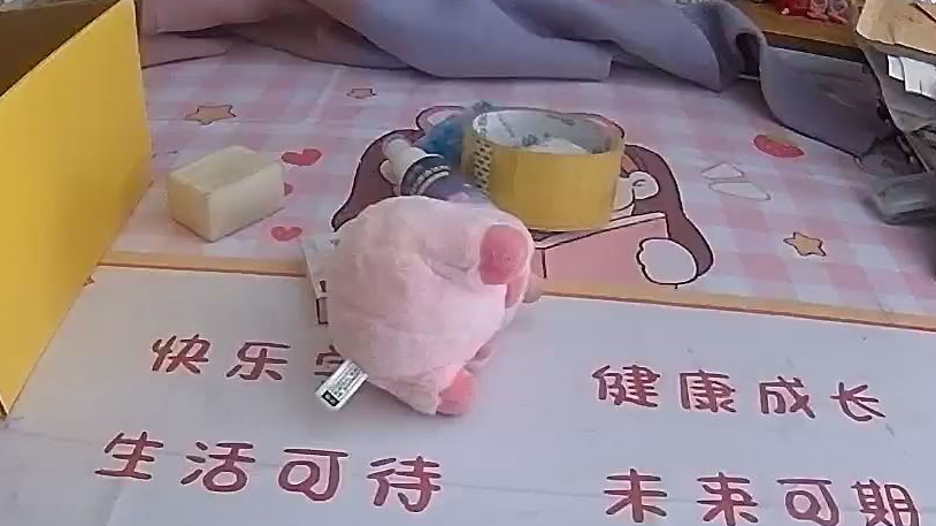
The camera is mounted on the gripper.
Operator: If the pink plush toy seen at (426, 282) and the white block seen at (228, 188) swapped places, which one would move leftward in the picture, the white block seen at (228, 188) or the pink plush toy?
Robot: The pink plush toy.
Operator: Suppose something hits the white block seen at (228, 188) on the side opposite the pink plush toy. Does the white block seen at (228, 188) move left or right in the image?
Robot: Right.
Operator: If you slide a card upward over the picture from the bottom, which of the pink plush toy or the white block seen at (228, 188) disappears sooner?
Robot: The pink plush toy.
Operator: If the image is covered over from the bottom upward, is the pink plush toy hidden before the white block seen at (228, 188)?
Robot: Yes.
